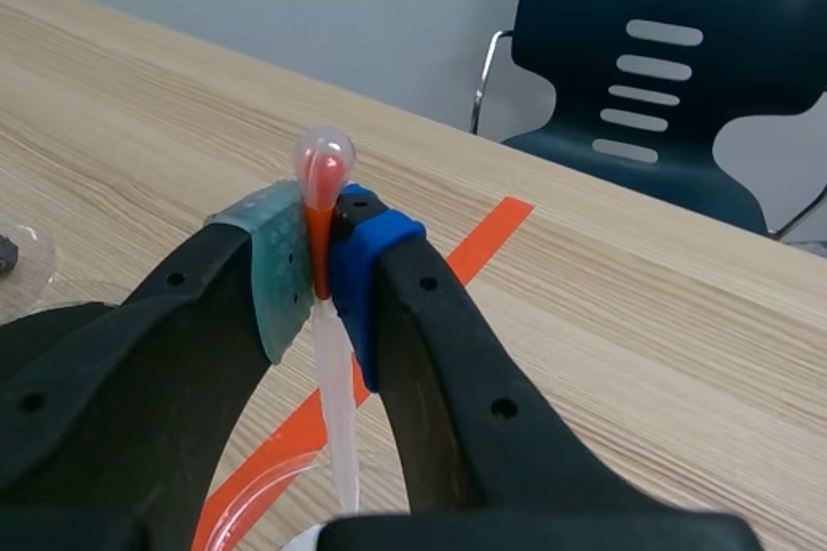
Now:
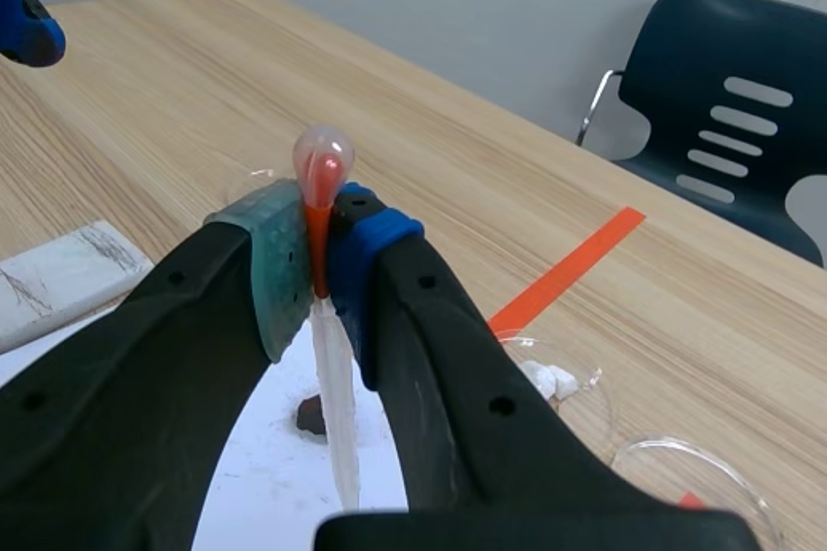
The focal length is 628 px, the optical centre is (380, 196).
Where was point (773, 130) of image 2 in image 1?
[687, 73]
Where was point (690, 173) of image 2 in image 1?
[606, 135]
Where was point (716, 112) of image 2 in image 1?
[623, 62]
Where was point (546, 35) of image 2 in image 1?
[423, 3]
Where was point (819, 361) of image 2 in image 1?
[808, 399]
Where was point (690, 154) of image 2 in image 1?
[603, 114]
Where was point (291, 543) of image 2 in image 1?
out of view
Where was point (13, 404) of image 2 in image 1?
on the gripper
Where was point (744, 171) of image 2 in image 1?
[664, 125]
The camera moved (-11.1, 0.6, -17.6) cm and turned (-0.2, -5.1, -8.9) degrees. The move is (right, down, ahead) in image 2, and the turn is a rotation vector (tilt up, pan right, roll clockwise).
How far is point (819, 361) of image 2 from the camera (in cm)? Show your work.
Same point in image 1: (808, 399)
Lens distortion: too large to triangulate
Estimated depth ≈ 44.9 cm
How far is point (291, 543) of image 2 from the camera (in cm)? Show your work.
Same point in image 1: out of view, so can't triangulate
Estimated depth ≈ 29.2 cm
